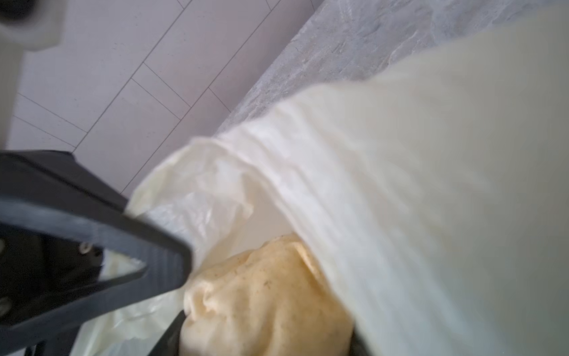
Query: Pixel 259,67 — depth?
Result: Roughly 587 mm.
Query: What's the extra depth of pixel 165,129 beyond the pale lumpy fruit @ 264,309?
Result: Roughly 456 mm farther from the camera.
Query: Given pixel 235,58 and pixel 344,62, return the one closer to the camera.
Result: Going with pixel 344,62.
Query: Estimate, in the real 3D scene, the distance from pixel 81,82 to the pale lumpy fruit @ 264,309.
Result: Best guess: 542 mm.
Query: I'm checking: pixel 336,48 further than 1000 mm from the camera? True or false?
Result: False
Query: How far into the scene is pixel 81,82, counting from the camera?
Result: Maybe 406 mm.
